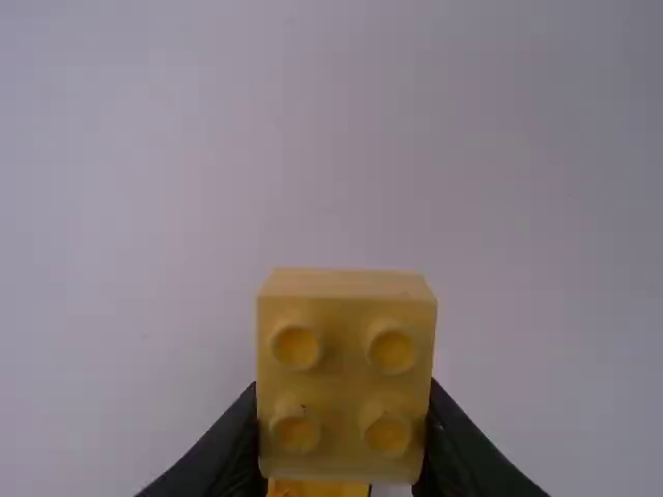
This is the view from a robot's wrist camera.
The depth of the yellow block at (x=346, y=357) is 0.072 metres.
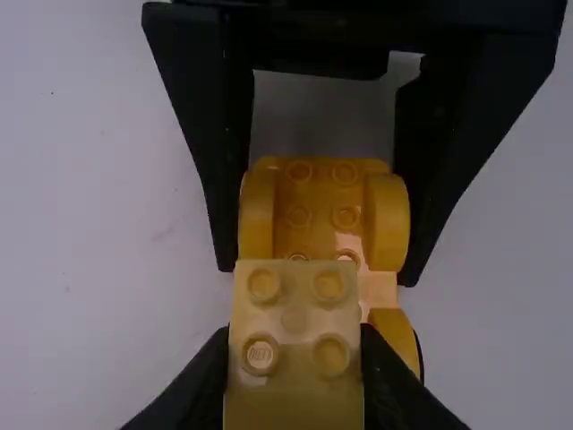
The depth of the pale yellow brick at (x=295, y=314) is 0.086 metres.
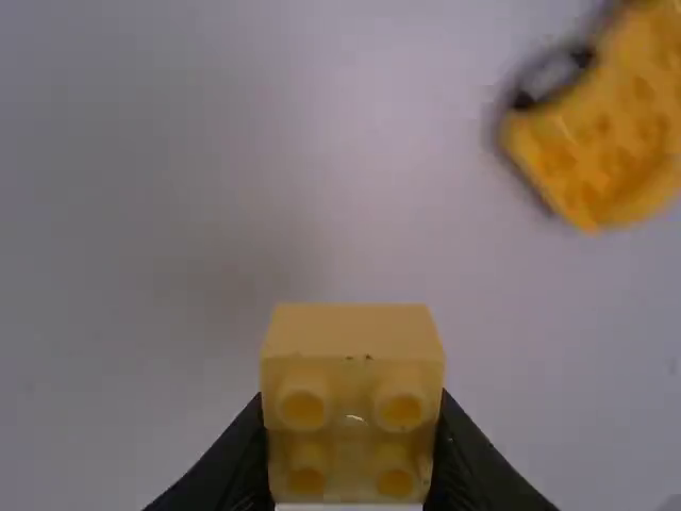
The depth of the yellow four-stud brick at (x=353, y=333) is 0.083 metres.
